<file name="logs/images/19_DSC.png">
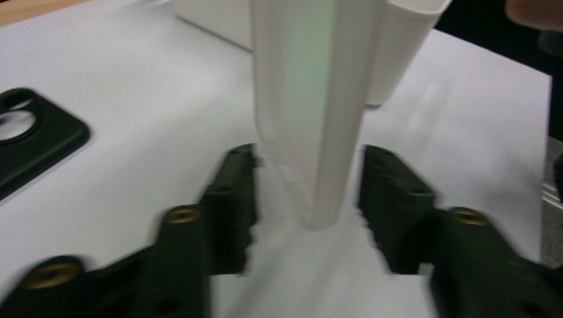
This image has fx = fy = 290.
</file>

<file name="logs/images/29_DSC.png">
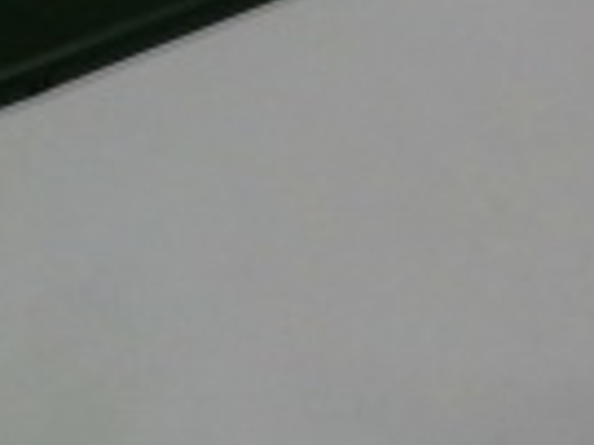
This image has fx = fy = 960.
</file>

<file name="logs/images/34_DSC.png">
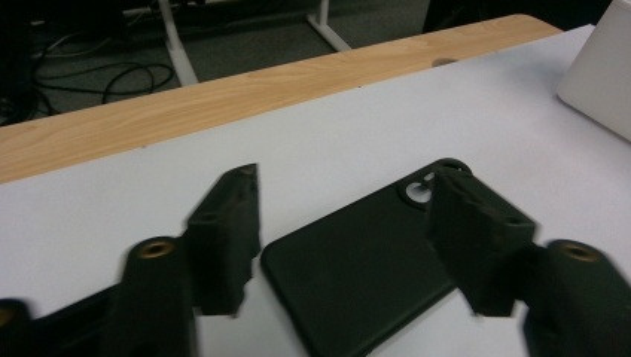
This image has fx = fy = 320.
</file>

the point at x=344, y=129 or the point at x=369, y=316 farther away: the point at x=344, y=129
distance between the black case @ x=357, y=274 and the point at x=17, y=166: 26.4 cm
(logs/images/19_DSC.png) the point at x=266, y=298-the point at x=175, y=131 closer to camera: the point at x=266, y=298
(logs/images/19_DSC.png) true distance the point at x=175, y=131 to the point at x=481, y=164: 26.0 cm
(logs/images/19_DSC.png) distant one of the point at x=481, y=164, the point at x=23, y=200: the point at x=481, y=164
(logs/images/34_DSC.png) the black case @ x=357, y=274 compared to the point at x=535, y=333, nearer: the point at x=535, y=333
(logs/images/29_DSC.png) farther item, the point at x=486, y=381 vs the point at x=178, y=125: the point at x=178, y=125
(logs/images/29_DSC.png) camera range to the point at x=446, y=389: 20.3 cm
